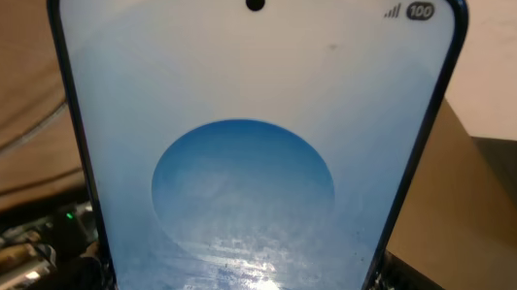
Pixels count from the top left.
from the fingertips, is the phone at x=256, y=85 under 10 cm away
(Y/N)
Y
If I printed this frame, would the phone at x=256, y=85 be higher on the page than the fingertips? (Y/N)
Y
